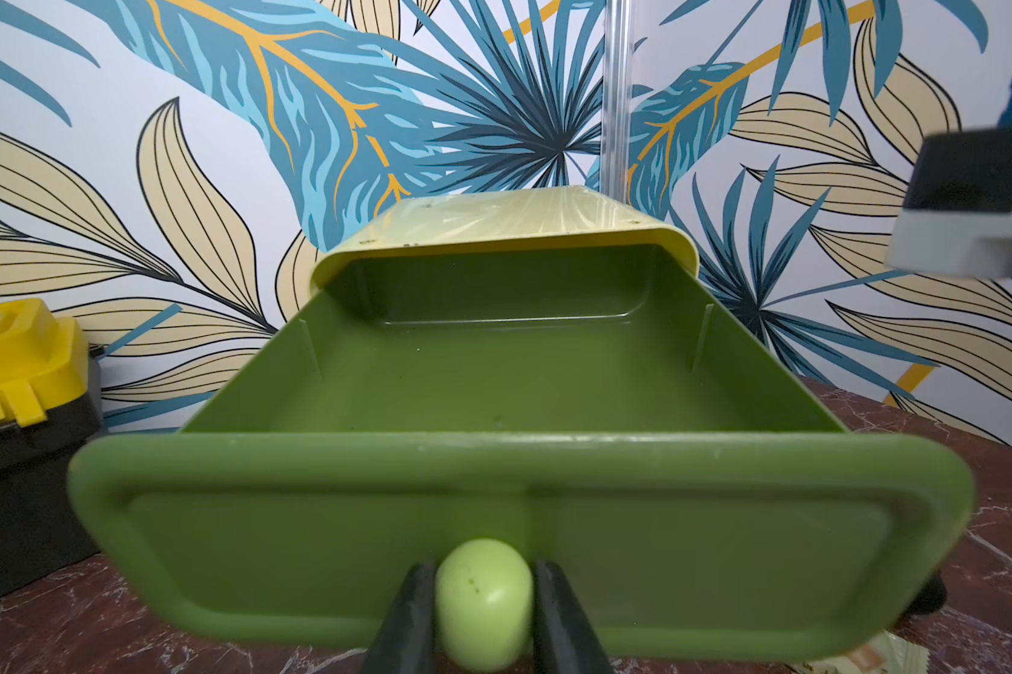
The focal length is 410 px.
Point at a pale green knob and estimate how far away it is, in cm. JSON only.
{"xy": [485, 573], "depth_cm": 8.3}
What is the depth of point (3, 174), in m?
0.37
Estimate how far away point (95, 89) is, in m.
0.39
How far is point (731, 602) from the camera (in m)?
0.10
